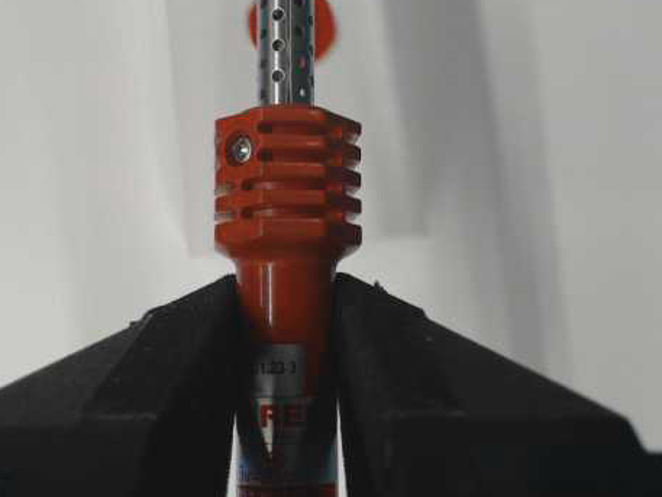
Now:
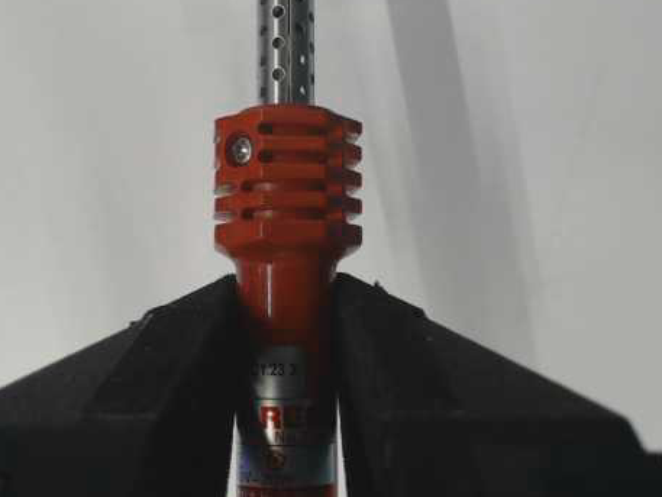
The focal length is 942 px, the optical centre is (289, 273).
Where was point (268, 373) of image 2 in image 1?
moved
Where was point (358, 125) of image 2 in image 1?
on the gripper
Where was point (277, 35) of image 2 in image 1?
moved
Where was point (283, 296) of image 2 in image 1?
moved
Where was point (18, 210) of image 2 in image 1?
hidden
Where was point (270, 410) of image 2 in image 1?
moved
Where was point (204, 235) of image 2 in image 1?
hidden
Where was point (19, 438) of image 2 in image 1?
on the gripper
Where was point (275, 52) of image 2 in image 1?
moved
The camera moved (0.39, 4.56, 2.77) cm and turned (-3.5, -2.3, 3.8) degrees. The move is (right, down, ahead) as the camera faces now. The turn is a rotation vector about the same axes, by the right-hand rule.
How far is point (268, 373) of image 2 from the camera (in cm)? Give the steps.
Match in image 1: it moved, so can't triangulate
Depth ≈ 14.5 cm
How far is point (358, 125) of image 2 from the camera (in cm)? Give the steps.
Match in image 1: it moves with the camera, so can't triangulate
Depth ≈ 15.7 cm
